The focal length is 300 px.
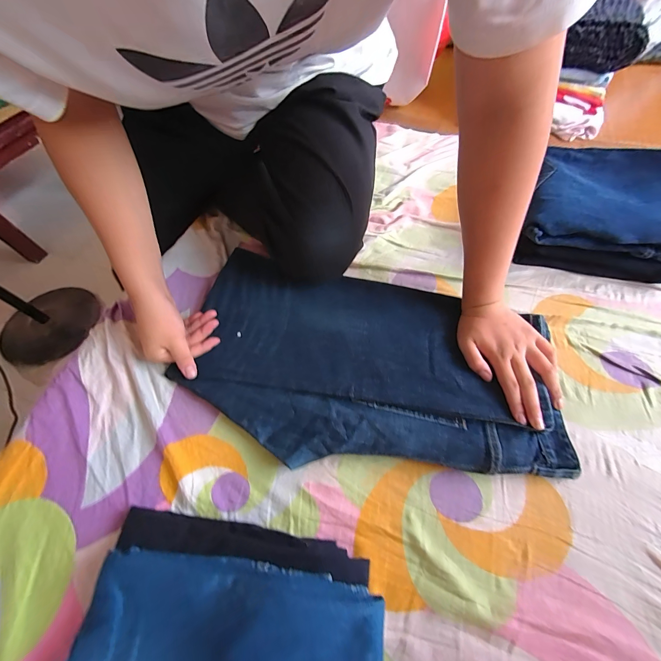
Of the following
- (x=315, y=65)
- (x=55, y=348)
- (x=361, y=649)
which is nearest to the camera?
(x=361, y=649)

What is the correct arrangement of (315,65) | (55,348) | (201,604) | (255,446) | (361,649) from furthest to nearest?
(55,348) > (315,65) > (255,446) > (201,604) > (361,649)

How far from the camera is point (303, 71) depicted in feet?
1.36

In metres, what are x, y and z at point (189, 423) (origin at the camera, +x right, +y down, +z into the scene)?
(-0.183, 0.121, 0.386)

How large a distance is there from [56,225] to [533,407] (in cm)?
186.1

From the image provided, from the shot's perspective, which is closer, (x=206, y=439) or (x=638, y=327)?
(x=206, y=439)

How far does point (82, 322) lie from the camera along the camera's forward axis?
3.706 feet

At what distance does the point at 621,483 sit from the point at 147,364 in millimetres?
608

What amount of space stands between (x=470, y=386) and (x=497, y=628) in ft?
0.77

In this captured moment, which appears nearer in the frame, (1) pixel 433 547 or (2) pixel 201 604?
(2) pixel 201 604

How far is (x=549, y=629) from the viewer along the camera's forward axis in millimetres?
278

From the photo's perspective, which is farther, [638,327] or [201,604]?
[638,327]

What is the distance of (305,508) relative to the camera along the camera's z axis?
339 millimetres

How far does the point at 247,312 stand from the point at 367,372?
201mm

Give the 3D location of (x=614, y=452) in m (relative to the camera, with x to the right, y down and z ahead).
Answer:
(0.334, 0.144, 0.351)

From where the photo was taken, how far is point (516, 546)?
31.5 cm

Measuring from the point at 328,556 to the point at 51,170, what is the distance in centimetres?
188.1

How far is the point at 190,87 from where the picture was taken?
273mm

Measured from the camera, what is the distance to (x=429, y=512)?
1.099ft

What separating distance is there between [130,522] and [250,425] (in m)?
0.15

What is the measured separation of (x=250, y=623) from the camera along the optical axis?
256 mm

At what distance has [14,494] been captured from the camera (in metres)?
0.34

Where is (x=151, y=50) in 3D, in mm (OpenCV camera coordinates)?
(-133, -208, 221)
